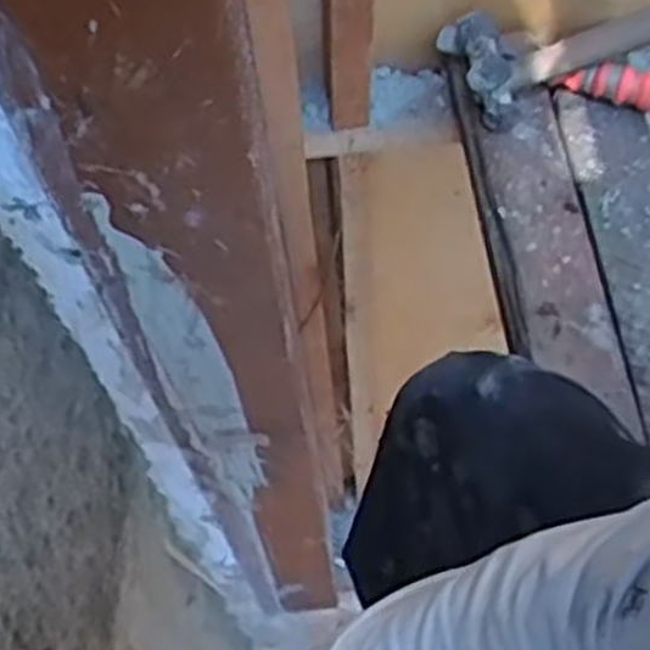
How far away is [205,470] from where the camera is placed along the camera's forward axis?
1224mm

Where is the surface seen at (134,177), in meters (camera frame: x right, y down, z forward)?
(-0.133, -0.104, 0.687)

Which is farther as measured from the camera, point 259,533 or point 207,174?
point 259,533

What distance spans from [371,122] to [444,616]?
1.535ft

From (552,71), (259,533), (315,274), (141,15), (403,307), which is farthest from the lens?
(259,533)

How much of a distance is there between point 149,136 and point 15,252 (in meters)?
0.175

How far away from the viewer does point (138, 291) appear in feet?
2.722

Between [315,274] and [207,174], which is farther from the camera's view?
[315,274]

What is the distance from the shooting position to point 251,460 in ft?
3.952

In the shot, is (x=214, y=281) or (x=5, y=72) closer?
(x=5, y=72)

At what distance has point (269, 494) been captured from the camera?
4.370ft

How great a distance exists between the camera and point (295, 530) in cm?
149.9

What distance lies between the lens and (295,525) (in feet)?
4.817

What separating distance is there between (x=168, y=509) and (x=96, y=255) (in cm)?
62.0

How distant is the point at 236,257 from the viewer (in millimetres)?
791

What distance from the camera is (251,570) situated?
1.644 metres

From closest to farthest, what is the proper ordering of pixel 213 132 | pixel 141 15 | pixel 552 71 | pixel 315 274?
pixel 141 15 < pixel 213 132 < pixel 552 71 < pixel 315 274

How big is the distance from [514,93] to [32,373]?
0.443 meters

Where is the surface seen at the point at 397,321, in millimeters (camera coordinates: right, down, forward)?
(95, -4, 1268)

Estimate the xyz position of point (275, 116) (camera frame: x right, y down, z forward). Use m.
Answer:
(-0.042, -0.177, 0.815)

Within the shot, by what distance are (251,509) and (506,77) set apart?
2.617 feet

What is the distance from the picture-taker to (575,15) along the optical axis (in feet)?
2.586

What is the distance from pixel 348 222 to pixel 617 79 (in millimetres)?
336
